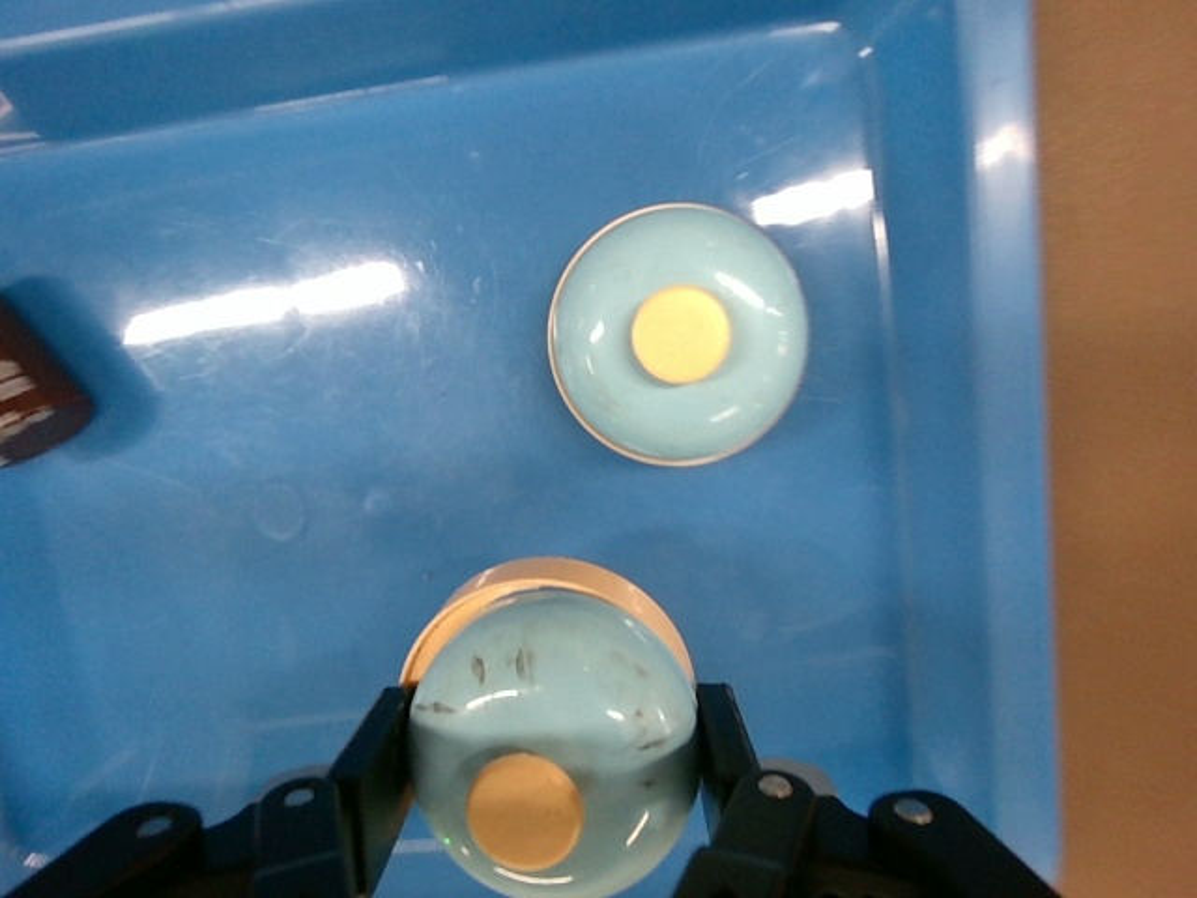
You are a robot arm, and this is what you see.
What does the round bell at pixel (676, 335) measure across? 0.06 metres
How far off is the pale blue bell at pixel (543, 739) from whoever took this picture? 0.12 metres
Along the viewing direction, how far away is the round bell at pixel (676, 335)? 0.15 metres
